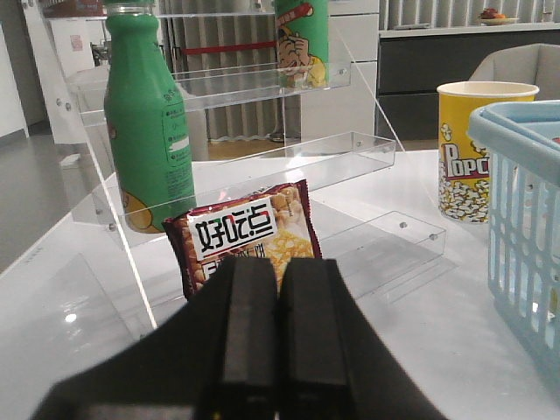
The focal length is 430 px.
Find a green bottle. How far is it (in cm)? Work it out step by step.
Location: (150, 131)
Opposite edges: (106, 120), (185, 109)
Span in the image = sqrt((185 - 106)**2 + (120 - 109)**2) = 80 px
Real span ~ 6.4 cm
Depth = focal length * real span / span in the image = 430 * 6.4 / 80 = 34.4 cm
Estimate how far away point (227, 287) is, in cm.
9.9
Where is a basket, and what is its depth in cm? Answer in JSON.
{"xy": [525, 201], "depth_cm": 33.9}
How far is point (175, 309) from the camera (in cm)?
44.2
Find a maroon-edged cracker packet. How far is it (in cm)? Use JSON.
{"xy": [246, 234], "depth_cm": 37.2}
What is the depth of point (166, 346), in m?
0.076
